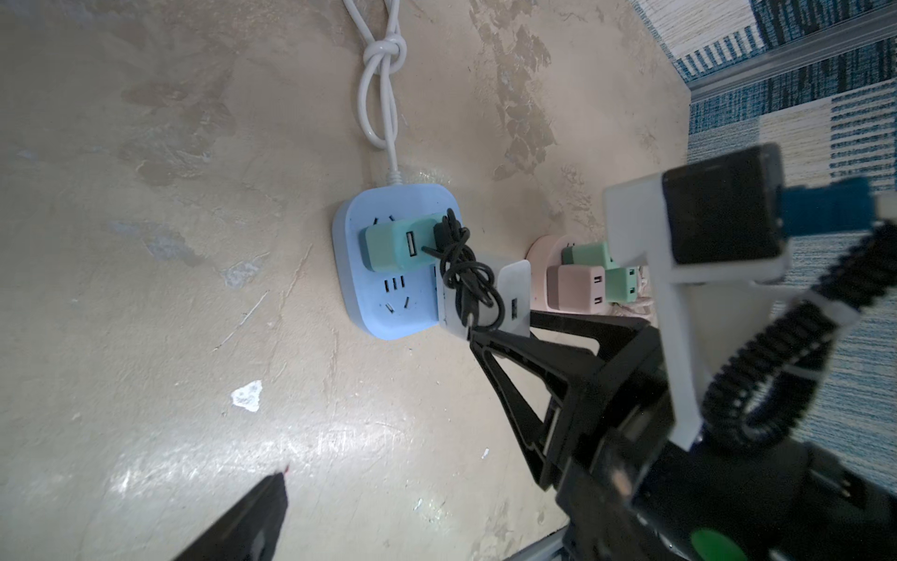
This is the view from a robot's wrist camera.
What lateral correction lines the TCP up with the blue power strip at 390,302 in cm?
left: 3.0 centimeters

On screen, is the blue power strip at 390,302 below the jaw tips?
no

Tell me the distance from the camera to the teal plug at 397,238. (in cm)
19.6 centimeters

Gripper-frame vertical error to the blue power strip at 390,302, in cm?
down: 3.0 centimeters

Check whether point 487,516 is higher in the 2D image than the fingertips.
no

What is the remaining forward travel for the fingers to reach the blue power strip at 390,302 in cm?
12.7 centimeters

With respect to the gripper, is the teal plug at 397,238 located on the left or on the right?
left

